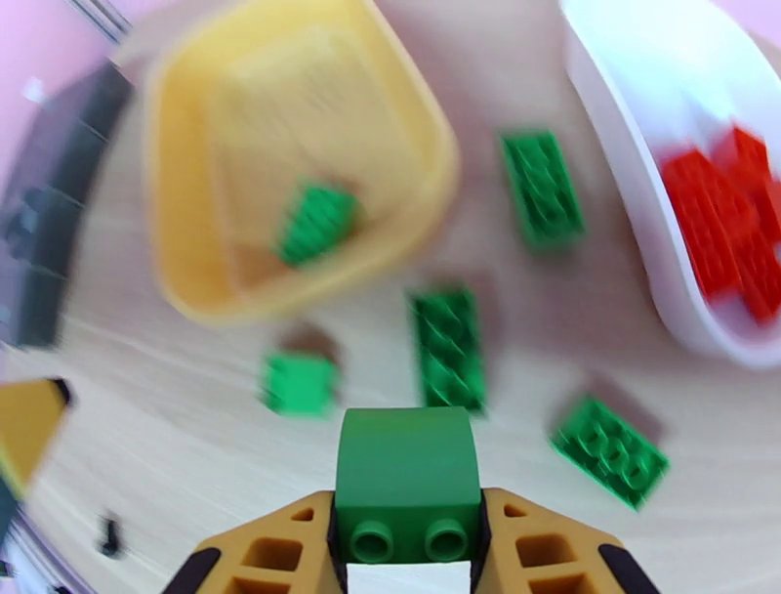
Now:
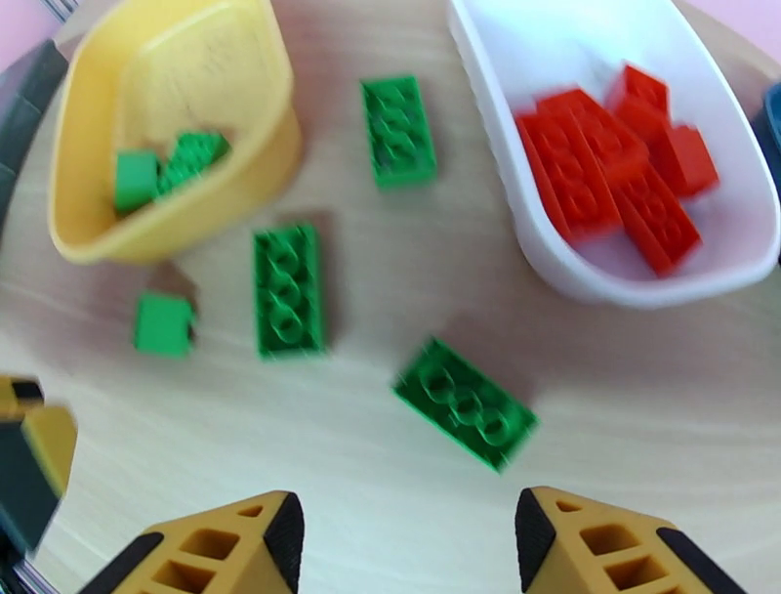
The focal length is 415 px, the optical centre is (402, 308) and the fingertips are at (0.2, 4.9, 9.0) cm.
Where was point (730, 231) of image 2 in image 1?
out of view
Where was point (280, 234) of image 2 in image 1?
[439, 298]
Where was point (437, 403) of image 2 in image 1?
[591, 455]
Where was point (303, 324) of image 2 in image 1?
[470, 389]
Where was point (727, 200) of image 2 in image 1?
out of view
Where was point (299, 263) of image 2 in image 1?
[463, 328]
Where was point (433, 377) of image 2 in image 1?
[588, 432]
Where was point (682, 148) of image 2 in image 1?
[779, 206]
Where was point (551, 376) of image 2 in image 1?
[675, 421]
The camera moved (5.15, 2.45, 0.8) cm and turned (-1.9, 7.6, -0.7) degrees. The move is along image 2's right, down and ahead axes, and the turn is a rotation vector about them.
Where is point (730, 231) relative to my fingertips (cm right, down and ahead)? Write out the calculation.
Match in image 1: out of view, so can't triangulate
Depth ≈ 17.3 cm
Right of the camera ≈ 19.0 cm
Down from the camera ≈ -4.4 cm
Offset = (right, down, depth) - fingertips = (19.0, -4.4, 17.3) - (0.2, 4.9, 9.0) = (18.8, -9.3, 8.3) cm
Would closing now pinch that exact spot? no
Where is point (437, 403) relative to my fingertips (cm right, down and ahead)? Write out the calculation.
Match in image 1: (591, 455)
Lens distortion: too large to triangulate
Depth ≈ 18.1 cm
Right of the camera ≈ 1.6 cm
Down from the camera ≈ 4.3 cm
Offset = (right, down, depth) - fingertips = (1.6, 4.3, 18.1) - (0.2, 4.9, 9.0) = (1.4, -0.6, 9.1) cm
Would closing now pinch that exact spot? no
